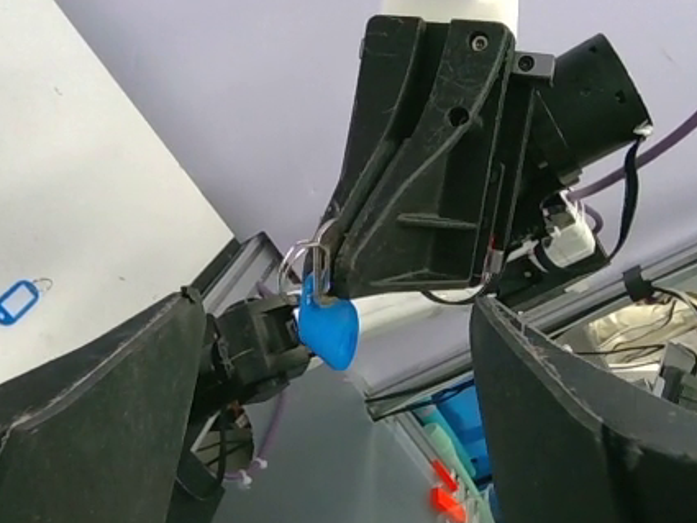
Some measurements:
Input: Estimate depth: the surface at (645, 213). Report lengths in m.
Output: Depth: 0.755 meters.
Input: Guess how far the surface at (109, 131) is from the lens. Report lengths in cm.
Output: Roughly 72.1 centimeters.
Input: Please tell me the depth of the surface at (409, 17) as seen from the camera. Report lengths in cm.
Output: I'd say 24.2 centimeters.
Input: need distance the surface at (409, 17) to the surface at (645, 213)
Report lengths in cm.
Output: Around 61.0 centimeters.
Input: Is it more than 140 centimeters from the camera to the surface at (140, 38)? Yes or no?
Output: No
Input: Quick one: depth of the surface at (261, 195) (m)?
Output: Maybe 0.862 meters.
